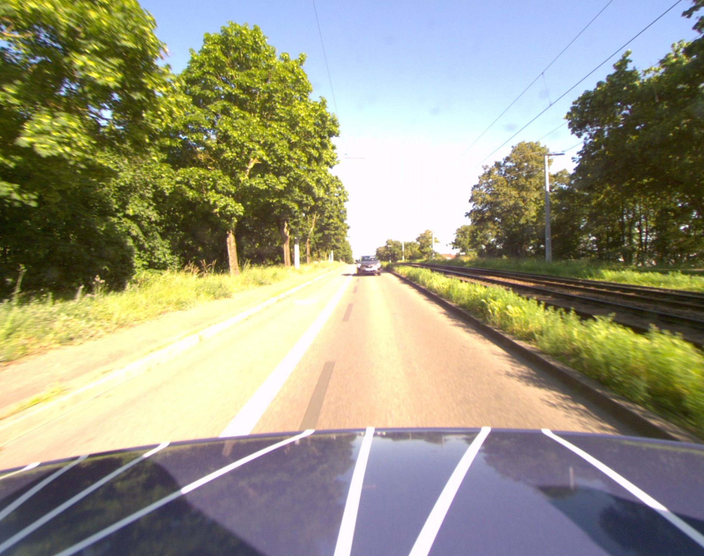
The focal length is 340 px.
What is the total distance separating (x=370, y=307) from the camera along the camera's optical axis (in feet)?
35.5

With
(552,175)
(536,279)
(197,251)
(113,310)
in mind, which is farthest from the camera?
(552,175)

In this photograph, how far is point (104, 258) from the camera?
13759mm

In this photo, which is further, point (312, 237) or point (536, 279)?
point (312, 237)

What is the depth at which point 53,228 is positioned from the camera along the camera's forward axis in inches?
418

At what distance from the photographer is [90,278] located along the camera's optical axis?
1289 centimetres

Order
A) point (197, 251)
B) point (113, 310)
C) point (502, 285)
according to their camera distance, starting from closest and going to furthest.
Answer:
point (113, 310) < point (502, 285) < point (197, 251)

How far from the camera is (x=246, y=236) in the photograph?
3836 cm

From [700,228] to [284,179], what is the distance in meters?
45.7

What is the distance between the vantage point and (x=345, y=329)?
7.85 metres

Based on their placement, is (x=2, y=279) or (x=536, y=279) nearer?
(x=2, y=279)

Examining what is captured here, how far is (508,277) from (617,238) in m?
25.2

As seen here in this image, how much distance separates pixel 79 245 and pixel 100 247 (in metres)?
2.49

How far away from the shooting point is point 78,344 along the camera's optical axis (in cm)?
655

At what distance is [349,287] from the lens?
17.7 m

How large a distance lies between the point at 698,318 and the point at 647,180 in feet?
76.3

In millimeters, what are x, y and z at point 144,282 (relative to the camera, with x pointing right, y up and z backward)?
(-8506, -135, -14684)

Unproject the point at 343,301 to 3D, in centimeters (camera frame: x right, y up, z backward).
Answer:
(-24, -82, -1225)

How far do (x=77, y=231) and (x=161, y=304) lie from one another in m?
4.43

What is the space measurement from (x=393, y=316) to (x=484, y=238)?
210ft

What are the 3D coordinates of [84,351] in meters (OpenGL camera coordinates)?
(-4.64, -1.26, -6.34)

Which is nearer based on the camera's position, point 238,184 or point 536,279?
point 238,184

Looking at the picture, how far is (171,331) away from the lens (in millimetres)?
7891
